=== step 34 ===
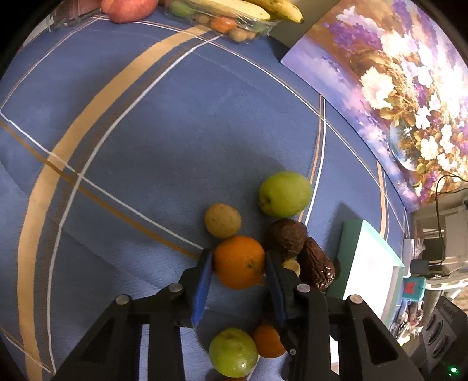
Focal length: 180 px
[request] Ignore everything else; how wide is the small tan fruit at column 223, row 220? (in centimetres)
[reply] 2.6
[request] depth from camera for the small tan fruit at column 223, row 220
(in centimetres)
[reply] 12.0
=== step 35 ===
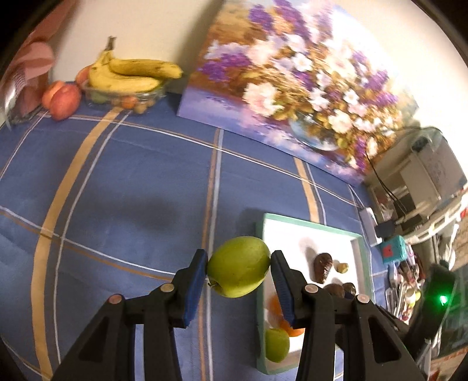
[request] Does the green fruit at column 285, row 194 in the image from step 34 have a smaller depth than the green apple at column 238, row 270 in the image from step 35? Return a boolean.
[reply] false
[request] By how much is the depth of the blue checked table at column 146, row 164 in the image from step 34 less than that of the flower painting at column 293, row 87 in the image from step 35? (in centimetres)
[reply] 17.2
